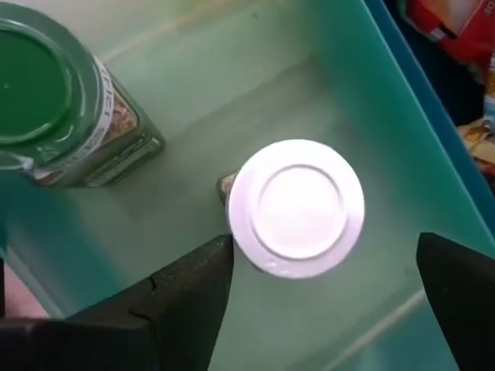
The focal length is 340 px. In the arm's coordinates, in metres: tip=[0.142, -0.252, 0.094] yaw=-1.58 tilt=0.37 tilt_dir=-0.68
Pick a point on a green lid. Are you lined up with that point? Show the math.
Green lid: pixel (17, 88)
Going straight down, the gripper lands at: (325, 245)
Offset right in the image ≈ -0.086 m
Offset up in the image ≈ 0.047 m
Image right, in the arm's axes = (cos(yaw), sin(yaw)) = (cos(-1.58), sin(-1.58)) = (-0.009, -1.000)
Image up, in the arm's axes = (-sin(yaw), cos(yaw)) = (1.000, -0.009)
Move = offset right × image right + offset up × image up = -0.086 × (-0.009, -1.000) + 0.047 × (1.000, -0.009) = (0.048, 0.086) m
Target = tip + move = (0.142, -0.252) + (0.048, 0.086) = (0.190, -0.166) m
Length of the move = √(0.048² + 0.086²) = 0.098 m
Lined up (within 0.02 m)? 0.098 ≥ 0.02, so no
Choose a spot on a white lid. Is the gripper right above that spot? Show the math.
White lid: pixel (296, 199)
Going straight down, the gripper lands at: (325, 245)
Offset right in the image ≈ -0.009 m
Offset up in the image ≈ 0.015 m
Image right, in the arm's axes = (cos(yaw), sin(yaw)) = (cos(-1.58), sin(-1.58)) = (-0.009, -1.000)
Image up, in the arm's axes = (-sin(yaw), cos(yaw)) = (1.000, -0.009)
Move = offset right × image right + offset up × image up = -0.009 × (-0.009, -1.000) + 0.015 × (1.000, -0.009) = (0.015, 0.009) m
Target = tip + move = (0.142, -0.252) + (0.015, 0.009) = (0.157, -0.243) m
Length of the move = √(0.015² + 0.009²) = 0.017 m
Lined up (within 0.02 m)? 0.017 < 0.02, so yes
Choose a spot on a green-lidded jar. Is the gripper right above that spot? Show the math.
Green-lidded jar: pixel (58, 127)
Going straight down, the gripper lands at: (325, 245)
Offset right in the image ≈ -0.076 m
Offset up in the image ≈ 0.037 m
Image right, in the arm's axes = (cos(yaw), sin(yaw)) = (cos(-1.58), sin(-1.58)) = (-0.009, -1.000)
Image up, in the arm's axes = (-sin(yaw), cos(yaw)) = (1.000, -0.009)
Move = offset right × image right + offset up × image up = -0.076 × (-0.009, -1.000) + 0.037 × (1.000, -0.009) = (0.038, 0.076) m
Target = tip + move = (0.142, -0.252) + (0.038, 0.076) = (0.180, -0.176) m
Length of the move = √(0.038² + 0.076²) = 0.085 m
Lined up (within 0.02 m)? 0.085 ≥ 0.02, so no
